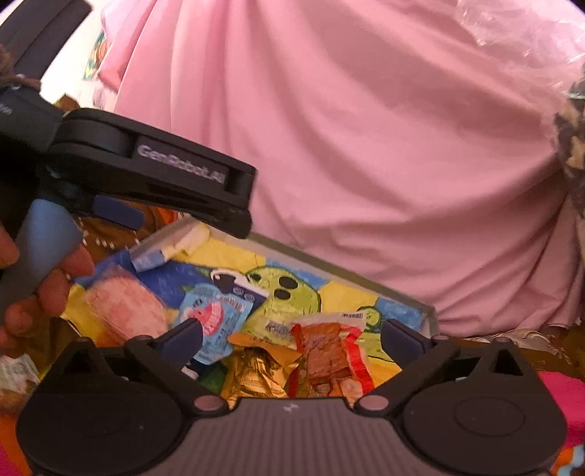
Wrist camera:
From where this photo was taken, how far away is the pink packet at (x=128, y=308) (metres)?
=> The pink packet at (x=128, y=308) sits about 0.195m away.
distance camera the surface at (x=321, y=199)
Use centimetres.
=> Looks like 35.4cm.
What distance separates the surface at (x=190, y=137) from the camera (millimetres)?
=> Somewhere near 374mm.
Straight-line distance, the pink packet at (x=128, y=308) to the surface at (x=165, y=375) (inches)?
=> Looks like 6.5in.
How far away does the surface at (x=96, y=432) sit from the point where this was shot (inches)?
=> Its depth is about 1.4in.
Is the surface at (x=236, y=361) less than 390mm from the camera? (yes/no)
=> Yes
